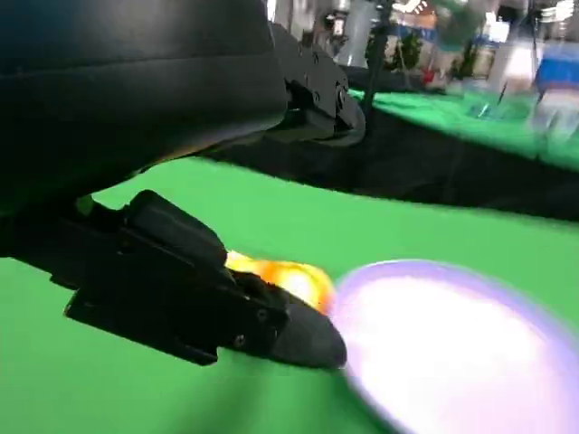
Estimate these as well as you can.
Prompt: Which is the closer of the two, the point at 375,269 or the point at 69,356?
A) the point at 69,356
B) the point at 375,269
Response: A

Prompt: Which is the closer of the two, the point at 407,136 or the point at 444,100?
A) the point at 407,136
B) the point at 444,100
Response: A

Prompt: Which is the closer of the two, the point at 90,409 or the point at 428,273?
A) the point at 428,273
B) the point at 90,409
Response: B

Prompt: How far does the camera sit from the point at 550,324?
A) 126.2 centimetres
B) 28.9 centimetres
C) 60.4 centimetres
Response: B

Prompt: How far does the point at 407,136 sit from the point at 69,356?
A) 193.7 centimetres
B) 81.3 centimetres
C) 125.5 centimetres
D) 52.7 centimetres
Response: B

